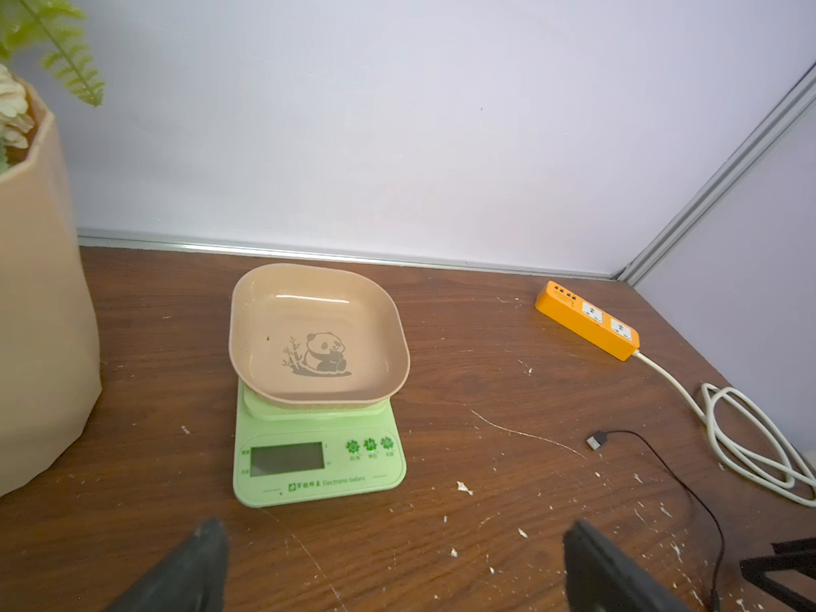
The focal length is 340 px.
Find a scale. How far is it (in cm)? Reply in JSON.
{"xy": [317, 440], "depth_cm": 27.2}
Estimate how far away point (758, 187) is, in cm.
59.4
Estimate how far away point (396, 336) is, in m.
0.317
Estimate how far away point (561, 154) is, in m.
0.505
